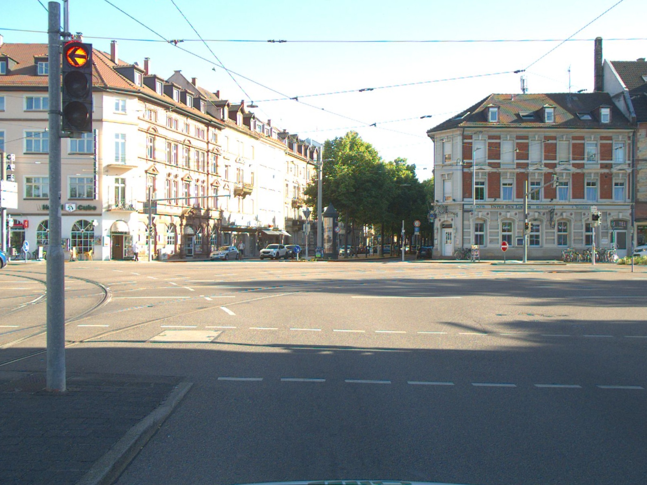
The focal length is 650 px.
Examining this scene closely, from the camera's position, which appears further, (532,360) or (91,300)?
(91,300)

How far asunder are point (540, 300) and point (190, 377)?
11.6 meters

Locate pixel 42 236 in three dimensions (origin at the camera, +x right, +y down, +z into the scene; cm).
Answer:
(-2468, -51, 5736)

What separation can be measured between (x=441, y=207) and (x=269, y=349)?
5206 cm

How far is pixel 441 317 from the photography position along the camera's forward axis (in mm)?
12776

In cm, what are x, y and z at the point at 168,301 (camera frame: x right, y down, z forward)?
(-359, 131, 1512)

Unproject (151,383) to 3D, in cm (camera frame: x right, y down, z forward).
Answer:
(-177, 137, 670)

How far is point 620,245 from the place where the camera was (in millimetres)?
58451

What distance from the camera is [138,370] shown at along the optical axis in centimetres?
723

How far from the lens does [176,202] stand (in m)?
66.9

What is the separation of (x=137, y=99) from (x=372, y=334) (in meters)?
53.3

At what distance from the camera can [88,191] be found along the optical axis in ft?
188

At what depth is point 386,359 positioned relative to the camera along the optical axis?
8.29 meters

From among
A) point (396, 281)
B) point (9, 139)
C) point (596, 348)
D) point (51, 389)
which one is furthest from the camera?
point (9, 139)

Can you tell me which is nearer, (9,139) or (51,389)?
(51,389)

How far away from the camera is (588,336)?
1068cm

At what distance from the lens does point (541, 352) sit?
9.06 m

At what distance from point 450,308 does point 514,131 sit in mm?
47232

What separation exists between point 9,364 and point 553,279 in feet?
65.7

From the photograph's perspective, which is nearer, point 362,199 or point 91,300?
point 91,300

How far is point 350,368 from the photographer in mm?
7630

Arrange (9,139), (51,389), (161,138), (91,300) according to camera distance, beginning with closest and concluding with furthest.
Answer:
(51,389), (91,300), (9,139), (161,138)

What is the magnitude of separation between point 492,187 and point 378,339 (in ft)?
166
